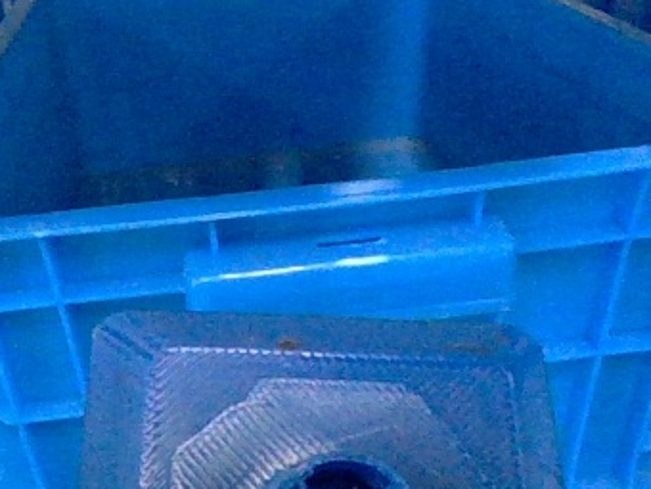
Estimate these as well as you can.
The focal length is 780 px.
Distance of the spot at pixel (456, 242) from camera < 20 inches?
yes
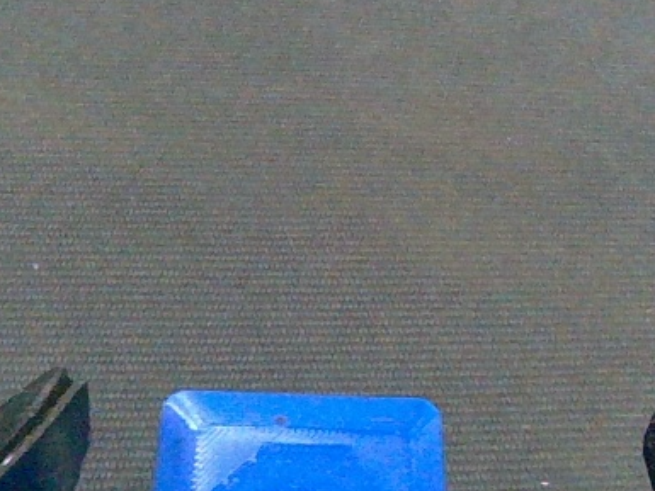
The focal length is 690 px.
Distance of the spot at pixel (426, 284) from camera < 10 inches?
yes
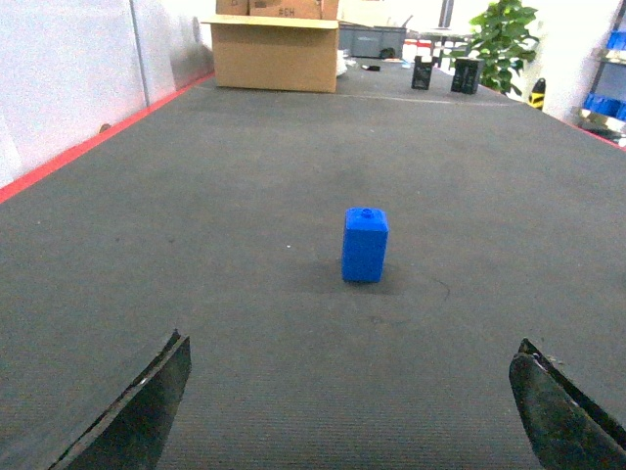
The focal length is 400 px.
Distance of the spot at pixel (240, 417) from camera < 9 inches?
no
